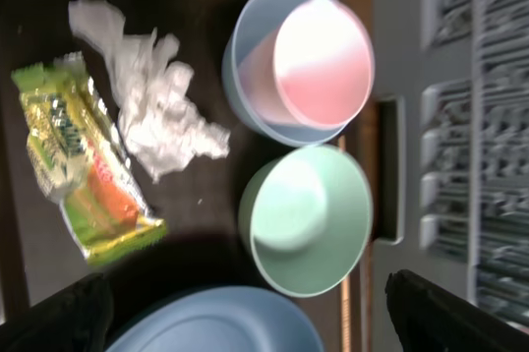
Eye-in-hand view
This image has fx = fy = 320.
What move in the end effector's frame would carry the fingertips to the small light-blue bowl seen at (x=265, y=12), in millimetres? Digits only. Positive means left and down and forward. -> (-13, -77, 176)
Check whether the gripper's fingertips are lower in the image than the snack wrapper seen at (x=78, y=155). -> yes
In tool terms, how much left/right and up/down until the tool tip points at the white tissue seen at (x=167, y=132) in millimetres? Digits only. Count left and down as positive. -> (55, -2)
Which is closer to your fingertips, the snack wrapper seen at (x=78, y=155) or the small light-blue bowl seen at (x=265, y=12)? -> snack wrapper
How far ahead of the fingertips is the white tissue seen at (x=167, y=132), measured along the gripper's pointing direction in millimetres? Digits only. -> 141
